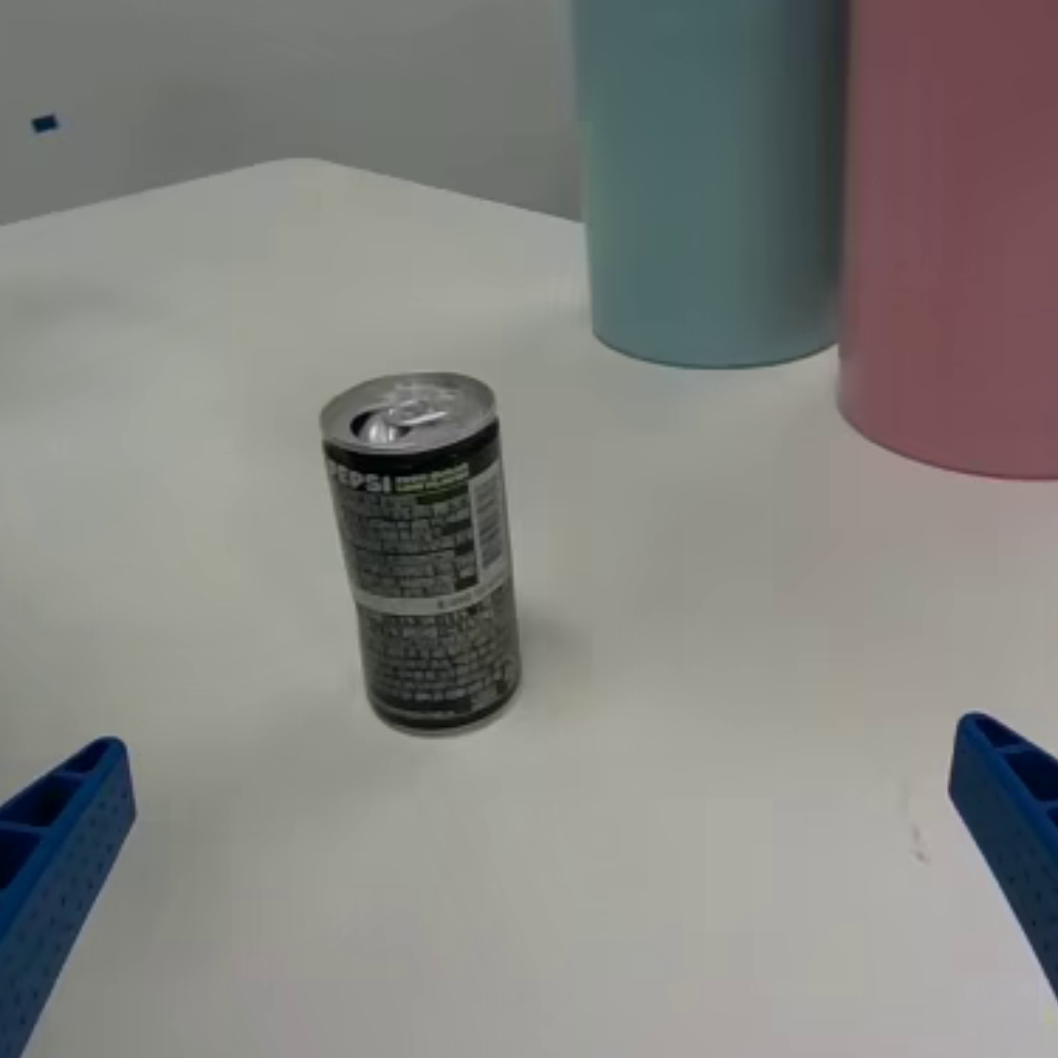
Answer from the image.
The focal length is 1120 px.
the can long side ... 11 cm
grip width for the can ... 5 cm
